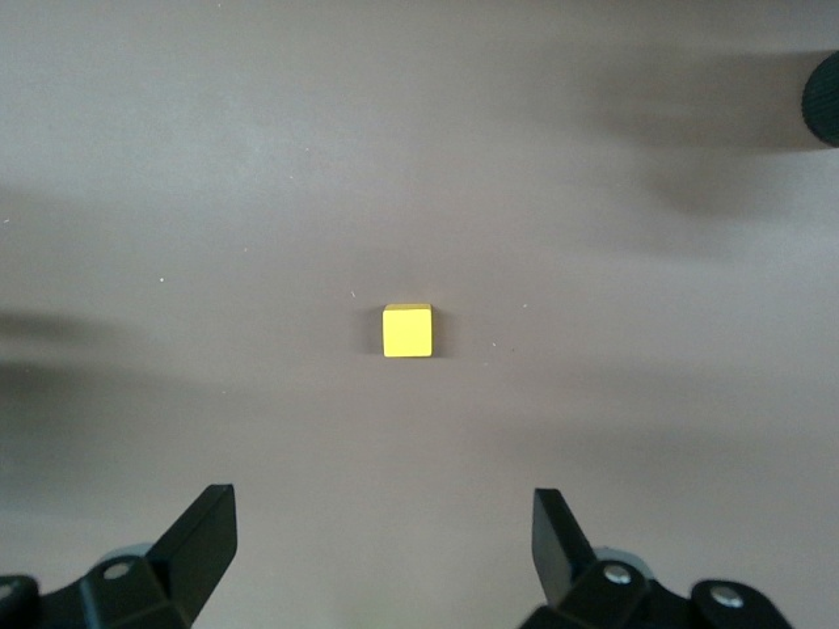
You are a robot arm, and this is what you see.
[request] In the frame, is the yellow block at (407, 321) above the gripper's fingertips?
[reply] Yes.
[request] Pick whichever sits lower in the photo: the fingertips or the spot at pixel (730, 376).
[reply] The fingertips.
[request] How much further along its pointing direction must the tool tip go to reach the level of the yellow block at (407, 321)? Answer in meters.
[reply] Approx. 0.363 m.
